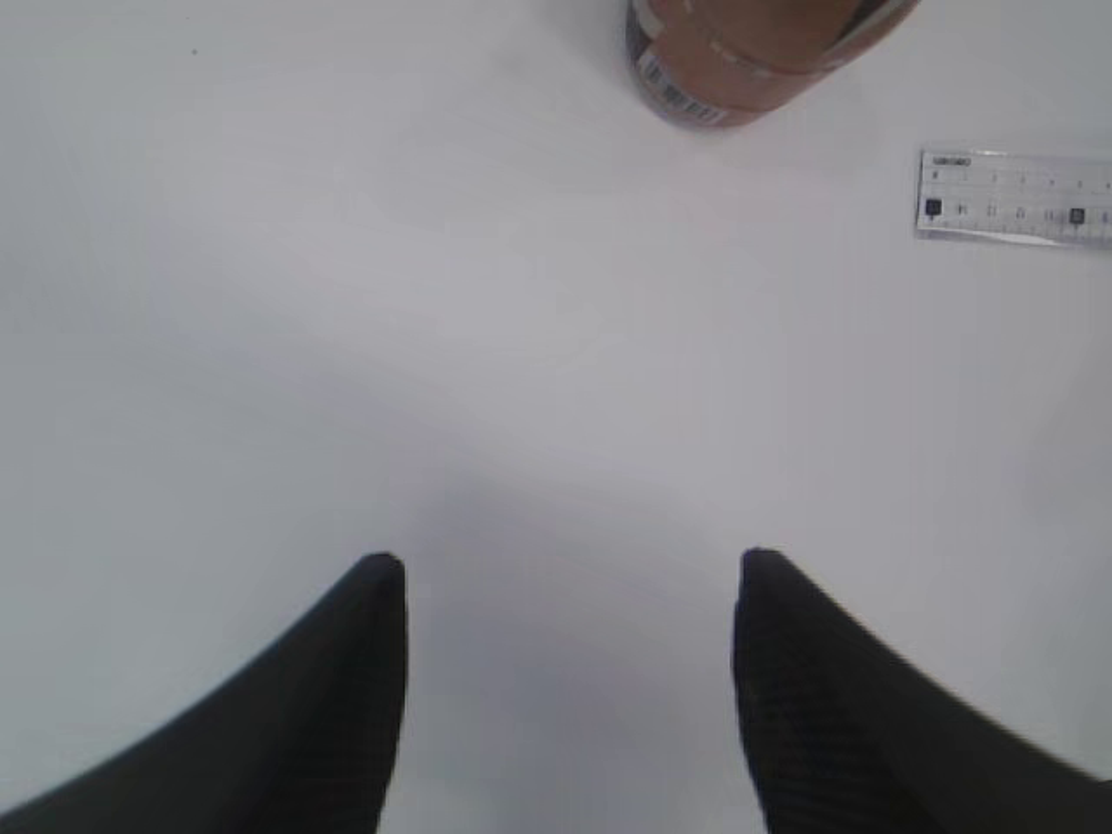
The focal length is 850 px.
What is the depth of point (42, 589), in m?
0.244
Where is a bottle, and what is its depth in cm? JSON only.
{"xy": [716, 61], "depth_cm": 21.4}
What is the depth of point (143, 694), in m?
0.250
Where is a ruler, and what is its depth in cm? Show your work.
Location: (979, 195)
Edges: (1013, 242), (1018, 155)
Apparent size = √((1018 − 1013)² + (242 − 155)²) = 87 px
Real size ≈ 2.9 cm
Depth = focal length × real size ÷ apparent size = 850 × 2.9 ÷ 87 = 28.3 cm
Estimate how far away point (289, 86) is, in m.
0.248
